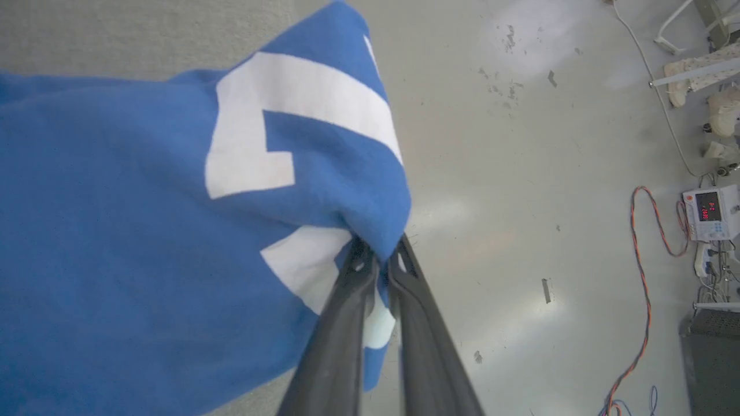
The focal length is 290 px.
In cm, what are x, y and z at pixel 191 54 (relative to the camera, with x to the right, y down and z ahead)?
(-10.2, -8.6, 15.8)

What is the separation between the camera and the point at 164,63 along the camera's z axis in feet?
0.493

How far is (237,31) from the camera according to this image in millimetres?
174

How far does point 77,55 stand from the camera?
0.428ft

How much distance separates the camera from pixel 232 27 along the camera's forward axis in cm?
17.2

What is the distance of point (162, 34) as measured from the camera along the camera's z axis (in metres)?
0.151

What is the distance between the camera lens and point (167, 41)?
0.152 metres

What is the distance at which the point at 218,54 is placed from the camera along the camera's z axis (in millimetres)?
166

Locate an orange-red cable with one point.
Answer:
(635, 230)

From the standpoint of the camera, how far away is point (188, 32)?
15.9 cm

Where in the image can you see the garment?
(145,230)

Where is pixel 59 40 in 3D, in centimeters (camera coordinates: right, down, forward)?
(-15.0, -8.0, 12.7)

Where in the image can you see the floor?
(520,173)

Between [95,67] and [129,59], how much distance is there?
1.5cm
